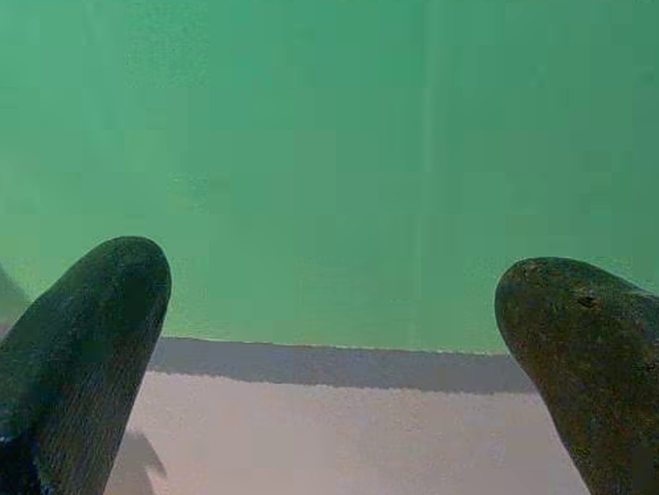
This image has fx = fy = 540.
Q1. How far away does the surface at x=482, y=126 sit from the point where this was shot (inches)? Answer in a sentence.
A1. The range from the camera to the surface at x=482, y=126 is 7.8 inches.

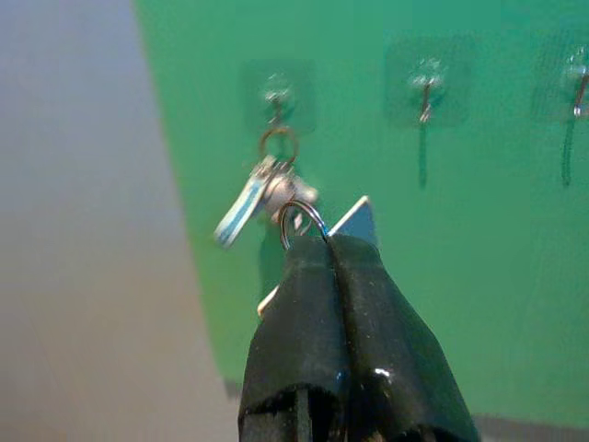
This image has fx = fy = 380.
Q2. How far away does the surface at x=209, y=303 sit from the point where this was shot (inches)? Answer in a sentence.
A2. The range from the camera to the surface at x=209, y=303 is 13.6 inches.

